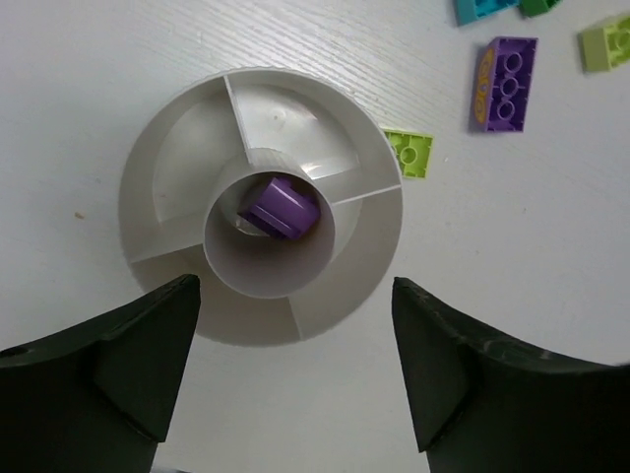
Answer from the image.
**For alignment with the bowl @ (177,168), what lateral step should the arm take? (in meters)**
Left: 0.083 m

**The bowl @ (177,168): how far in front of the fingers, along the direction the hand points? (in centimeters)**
Roughly 11.9 cm

